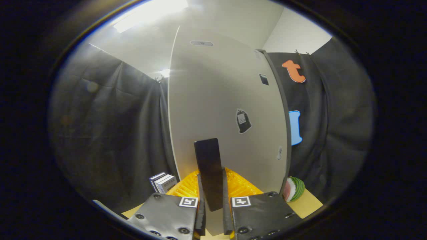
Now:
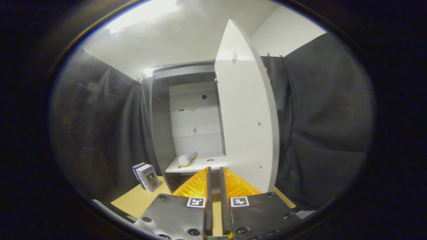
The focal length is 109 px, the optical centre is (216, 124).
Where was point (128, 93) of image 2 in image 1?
[146, 92]
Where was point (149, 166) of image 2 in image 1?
[171, 177]
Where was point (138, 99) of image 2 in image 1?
[158, 99]
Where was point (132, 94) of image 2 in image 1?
[150, 94]
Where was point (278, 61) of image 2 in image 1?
[307, 59]
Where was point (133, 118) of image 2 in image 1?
[152, 121]
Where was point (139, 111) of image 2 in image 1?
[159, 112]
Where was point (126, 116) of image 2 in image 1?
[144, 119]
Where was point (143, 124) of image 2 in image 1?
[164, 127]
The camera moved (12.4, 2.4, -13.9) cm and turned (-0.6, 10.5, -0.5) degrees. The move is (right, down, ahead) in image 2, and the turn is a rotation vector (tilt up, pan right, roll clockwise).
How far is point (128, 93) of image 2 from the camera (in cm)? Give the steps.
In image 1: (146, 92)
Lens distortion: too large to triangulate
Depth by eye ≈ 84.7 cm
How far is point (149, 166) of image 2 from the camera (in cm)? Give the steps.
In image 1: (171, 177)
Lens distortion: too large to triangulate
Depth by eye ≈ 67.6 cm
